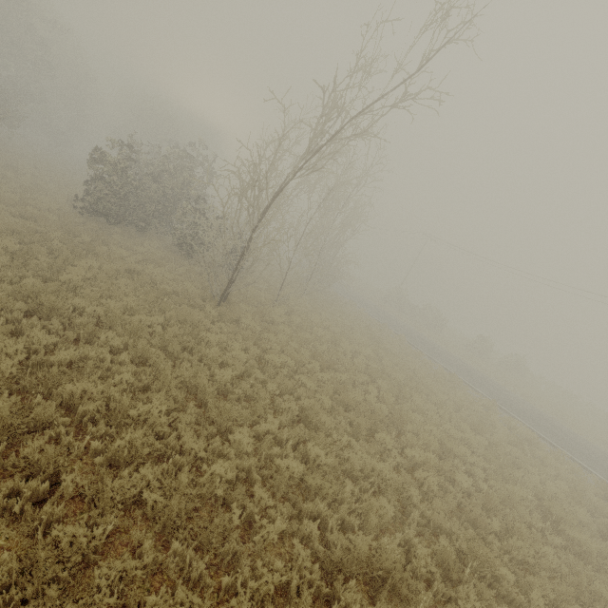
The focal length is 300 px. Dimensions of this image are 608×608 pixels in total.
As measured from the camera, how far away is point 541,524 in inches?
328

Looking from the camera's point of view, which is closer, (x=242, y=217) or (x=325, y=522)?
(x=325, y=522)

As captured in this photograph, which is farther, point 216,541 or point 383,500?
point 383,500

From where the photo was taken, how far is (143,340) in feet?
28.1

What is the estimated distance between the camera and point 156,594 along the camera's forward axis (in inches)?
150

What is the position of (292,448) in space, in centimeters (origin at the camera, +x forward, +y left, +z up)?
(731, 29, -348)

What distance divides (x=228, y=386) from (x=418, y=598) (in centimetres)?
570

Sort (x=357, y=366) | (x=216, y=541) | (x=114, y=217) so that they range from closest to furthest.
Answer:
(x=216, y=541) < (x=357, y=366) < (x=114, y=217)

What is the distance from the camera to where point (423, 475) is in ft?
25.3

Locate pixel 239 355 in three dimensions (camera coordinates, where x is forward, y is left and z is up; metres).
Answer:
(9.77, 2.06, -1.66)

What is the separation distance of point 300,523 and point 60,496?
3.80 meters

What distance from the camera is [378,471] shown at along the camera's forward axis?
7324mm

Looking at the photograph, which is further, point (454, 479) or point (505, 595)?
point (454, 479)

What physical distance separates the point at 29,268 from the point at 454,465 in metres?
14.8

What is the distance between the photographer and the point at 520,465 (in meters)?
11.9

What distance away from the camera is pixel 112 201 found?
679 inches

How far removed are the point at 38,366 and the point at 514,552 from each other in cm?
1073

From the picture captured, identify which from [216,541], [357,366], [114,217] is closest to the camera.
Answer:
[216,541]

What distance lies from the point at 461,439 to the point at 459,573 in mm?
7284

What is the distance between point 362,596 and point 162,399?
4.94 m

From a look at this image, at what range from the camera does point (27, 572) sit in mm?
3469

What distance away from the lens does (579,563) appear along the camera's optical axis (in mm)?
7387
